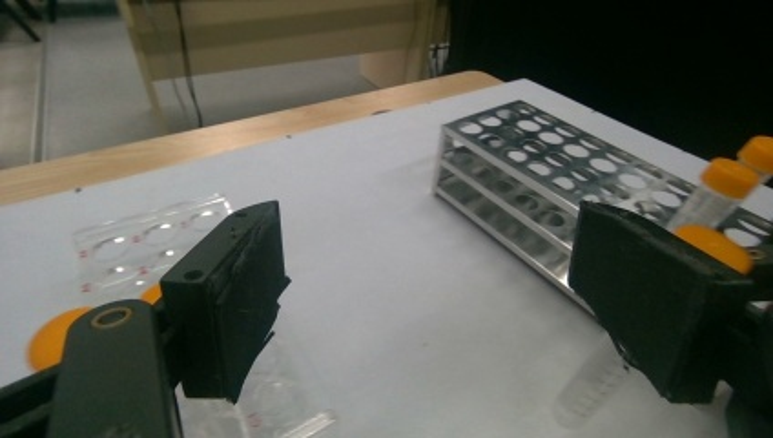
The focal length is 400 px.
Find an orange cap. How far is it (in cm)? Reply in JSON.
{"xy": [728, 177], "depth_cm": 18.9}
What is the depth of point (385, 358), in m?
0.243
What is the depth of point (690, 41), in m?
0.831
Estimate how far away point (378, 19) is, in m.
1.597
